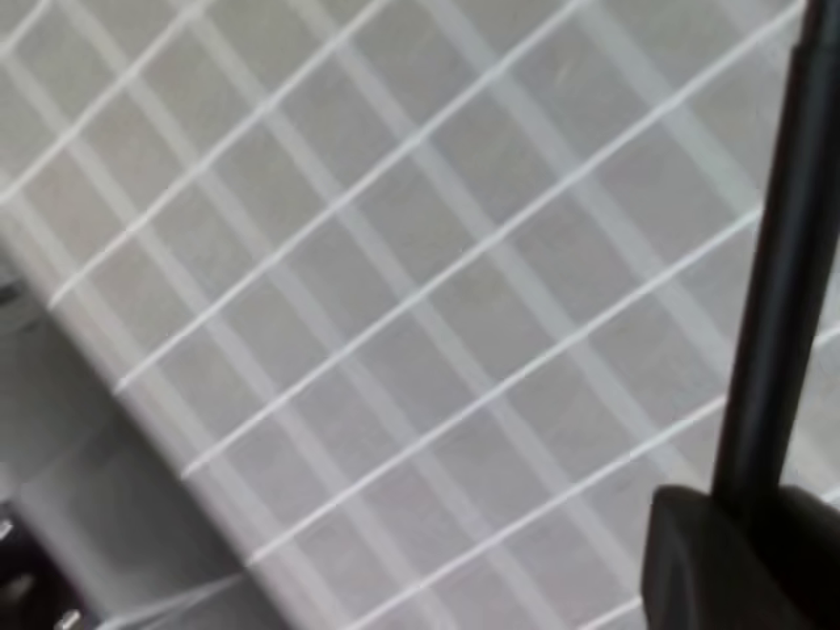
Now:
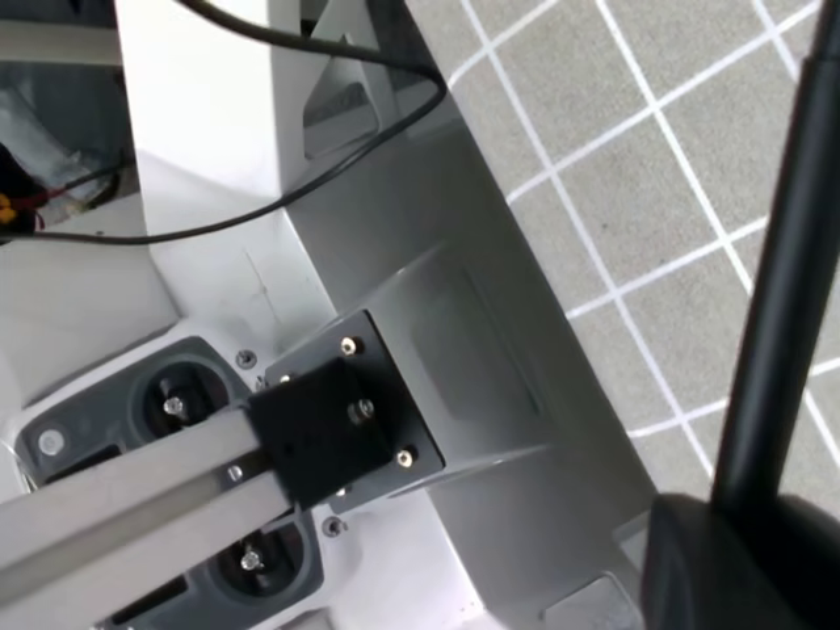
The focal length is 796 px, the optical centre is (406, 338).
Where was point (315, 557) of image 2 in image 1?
out of view
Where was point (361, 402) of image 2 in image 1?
[13, 584]
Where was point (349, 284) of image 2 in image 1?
[25, 464]
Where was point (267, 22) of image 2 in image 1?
out of view
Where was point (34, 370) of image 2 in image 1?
out of view
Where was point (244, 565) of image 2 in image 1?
out of view
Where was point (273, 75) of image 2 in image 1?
out of view
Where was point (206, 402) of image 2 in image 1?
out of view
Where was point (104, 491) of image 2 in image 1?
out of view
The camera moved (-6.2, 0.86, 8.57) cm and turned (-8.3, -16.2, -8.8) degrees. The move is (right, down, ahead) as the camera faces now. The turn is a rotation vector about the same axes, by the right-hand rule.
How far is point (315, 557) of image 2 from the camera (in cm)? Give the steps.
Match in image 1: out of view, so can't triangulate
Depth ≈ 45.1 cm
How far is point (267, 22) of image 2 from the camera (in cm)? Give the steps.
Match in image 1: out of view, so can't triangulate
Depth ≈ 40.1 cm
